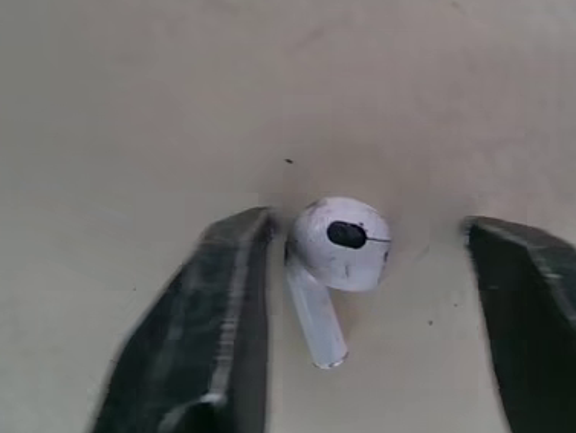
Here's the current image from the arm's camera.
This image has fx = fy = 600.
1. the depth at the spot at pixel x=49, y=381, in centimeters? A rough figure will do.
The spot at pixel x=49, y=381 sits about 11 centimeters away.
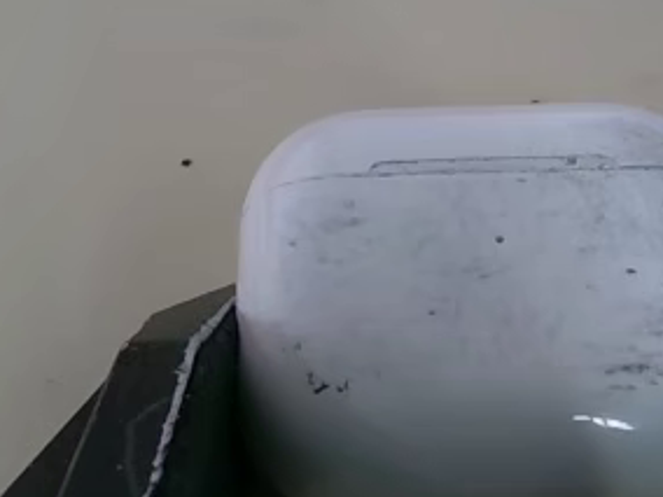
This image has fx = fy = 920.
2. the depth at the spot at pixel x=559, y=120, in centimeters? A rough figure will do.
The spot at pixel x=559, y=120 sits about 9 centimeters away.
